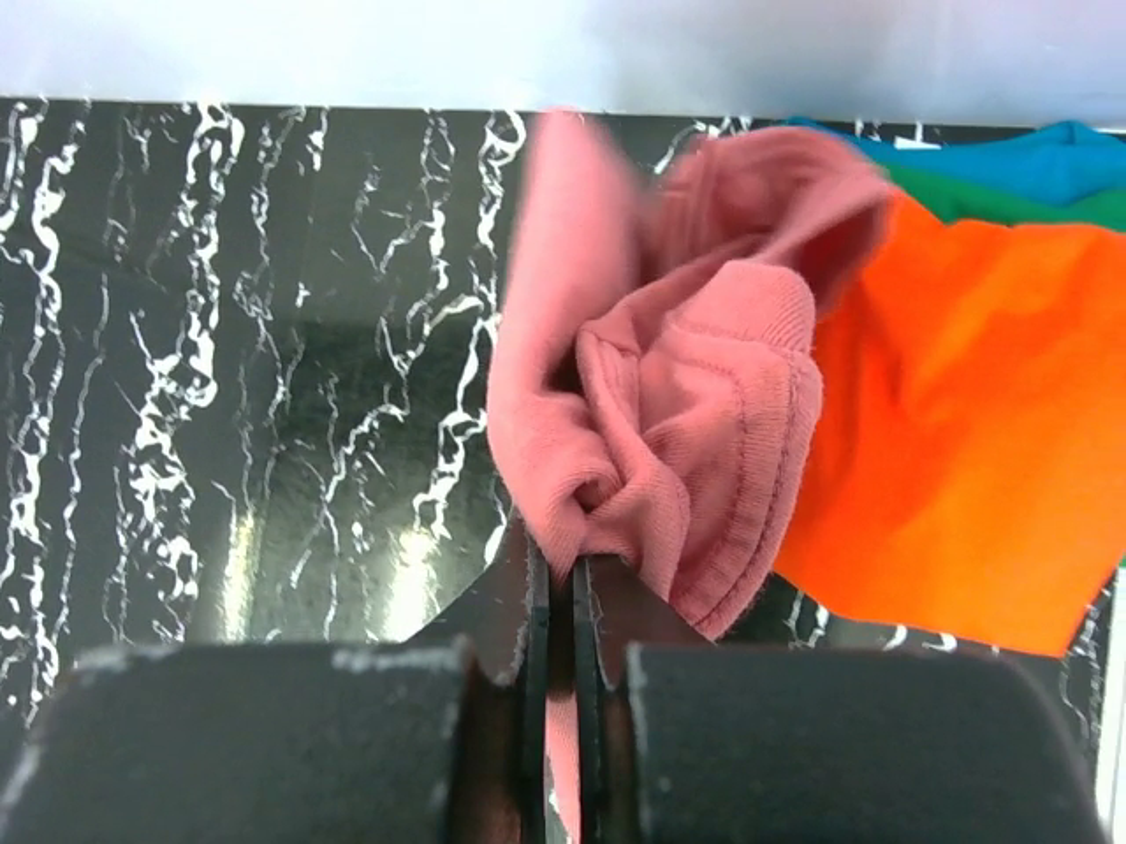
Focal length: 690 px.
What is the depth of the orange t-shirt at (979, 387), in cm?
32.1
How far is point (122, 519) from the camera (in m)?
0.482
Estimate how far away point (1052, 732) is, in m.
0.032
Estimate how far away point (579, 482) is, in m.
0.113
